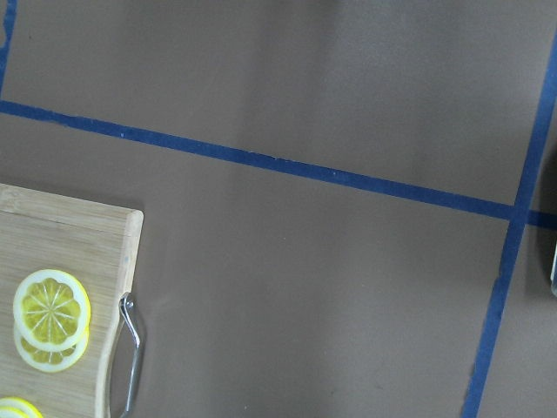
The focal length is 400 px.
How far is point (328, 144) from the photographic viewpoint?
0.917ft

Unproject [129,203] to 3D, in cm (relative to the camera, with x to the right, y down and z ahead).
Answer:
(-11.2, -0.3, 29.9)

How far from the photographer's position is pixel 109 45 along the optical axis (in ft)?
0.983

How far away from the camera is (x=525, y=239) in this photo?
26.4 centimetres

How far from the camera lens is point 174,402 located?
0.297m

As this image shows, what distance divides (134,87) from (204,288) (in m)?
0.157

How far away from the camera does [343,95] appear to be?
0.278 metres

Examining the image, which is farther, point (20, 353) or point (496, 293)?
point (20, 353)

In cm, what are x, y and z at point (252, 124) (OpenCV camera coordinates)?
(-1.9, -5.9, 28.6)

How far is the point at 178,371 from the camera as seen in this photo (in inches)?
11.66

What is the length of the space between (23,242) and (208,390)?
0.172 metres

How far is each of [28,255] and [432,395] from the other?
302mm

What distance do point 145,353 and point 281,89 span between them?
8.54 inches

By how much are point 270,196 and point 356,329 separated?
11.1 cm

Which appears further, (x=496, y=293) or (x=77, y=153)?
(x=77, y=153)

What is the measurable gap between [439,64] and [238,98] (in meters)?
0.139

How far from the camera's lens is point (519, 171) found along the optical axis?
26.4 cm

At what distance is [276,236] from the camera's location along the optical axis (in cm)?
28.6

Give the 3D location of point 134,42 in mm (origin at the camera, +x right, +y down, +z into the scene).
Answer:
(-107, -122, 297)

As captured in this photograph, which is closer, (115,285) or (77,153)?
(115,285)

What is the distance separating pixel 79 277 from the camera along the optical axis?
28.5 cm
